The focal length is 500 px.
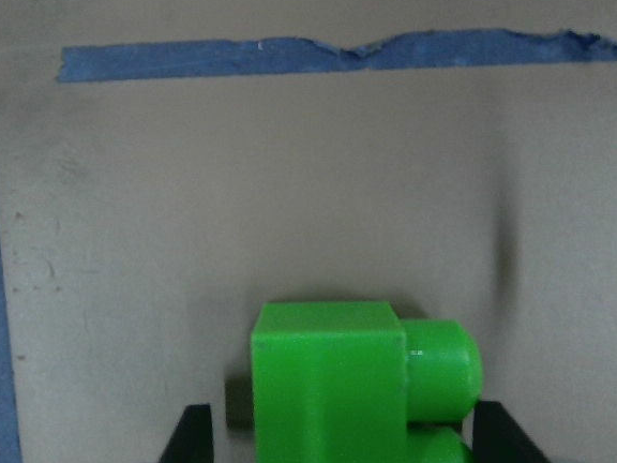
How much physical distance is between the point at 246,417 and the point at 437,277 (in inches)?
2.95

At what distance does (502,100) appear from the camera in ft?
0.481

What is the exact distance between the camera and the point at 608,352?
0.504 feet

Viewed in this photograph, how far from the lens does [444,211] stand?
0.150 metres

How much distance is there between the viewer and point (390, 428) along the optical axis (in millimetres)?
118

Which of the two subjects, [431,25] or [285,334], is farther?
[431,25]

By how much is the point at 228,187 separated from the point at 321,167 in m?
0.029

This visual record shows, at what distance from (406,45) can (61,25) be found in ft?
0.332

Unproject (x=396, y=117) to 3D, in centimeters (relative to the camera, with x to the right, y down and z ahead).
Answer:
(2.6, -3.4, 14.8)

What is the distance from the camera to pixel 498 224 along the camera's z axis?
150 millimetres

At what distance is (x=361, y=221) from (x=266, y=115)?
4.2 centimetres

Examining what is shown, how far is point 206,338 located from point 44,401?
57 millimetres

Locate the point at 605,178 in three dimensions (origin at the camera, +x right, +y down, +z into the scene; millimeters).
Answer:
(88, -16, 149)

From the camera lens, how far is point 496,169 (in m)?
0.149

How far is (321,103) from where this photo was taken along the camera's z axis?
14.8cm

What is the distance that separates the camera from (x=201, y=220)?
152 millimetres

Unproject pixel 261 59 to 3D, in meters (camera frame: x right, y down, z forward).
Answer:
(-0.014, -0.050, 0.147)

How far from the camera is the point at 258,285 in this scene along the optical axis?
153mm

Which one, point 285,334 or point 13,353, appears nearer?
point 285,334

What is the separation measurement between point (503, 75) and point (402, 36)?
3.2 cm

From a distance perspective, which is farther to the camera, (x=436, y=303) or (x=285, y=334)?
(x=436, y=303)
